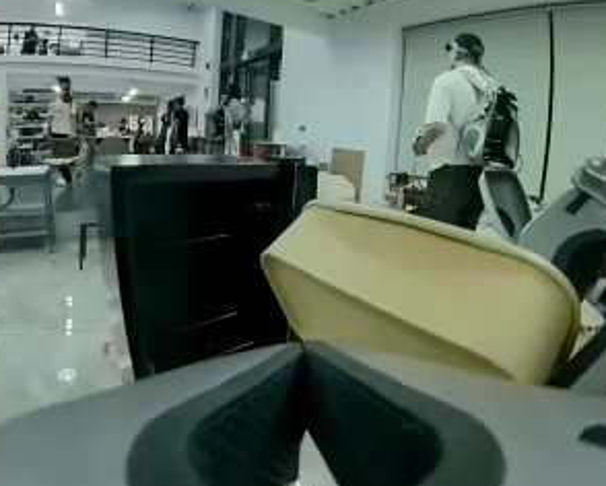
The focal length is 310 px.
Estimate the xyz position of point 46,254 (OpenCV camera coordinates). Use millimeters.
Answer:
(-2398, 190, 2474)

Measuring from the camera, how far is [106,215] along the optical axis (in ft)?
1.74

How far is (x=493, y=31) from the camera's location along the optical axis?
245.3 centimetres

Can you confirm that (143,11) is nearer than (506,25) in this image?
No

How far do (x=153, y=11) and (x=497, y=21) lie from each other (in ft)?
16.48

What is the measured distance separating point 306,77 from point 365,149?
1.57 meters

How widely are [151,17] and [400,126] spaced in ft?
14.34

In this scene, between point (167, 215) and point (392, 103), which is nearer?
point (167, 215)

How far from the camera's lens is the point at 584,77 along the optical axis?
6.577 ft

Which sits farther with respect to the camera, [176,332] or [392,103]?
[392,103]

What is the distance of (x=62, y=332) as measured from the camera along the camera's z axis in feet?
5.23

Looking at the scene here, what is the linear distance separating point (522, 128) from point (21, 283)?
15.223 ft

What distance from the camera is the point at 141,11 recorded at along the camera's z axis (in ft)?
12.66

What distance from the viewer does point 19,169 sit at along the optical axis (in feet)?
7.42

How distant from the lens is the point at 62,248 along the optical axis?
8.678 feet

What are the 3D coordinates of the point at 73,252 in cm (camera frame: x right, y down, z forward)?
(-219.1, 15.6, 262.1)

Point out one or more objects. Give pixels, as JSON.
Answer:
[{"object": "person", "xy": [468, 145]}, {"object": "container", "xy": [427, 291]}]

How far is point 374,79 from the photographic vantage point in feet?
11.49
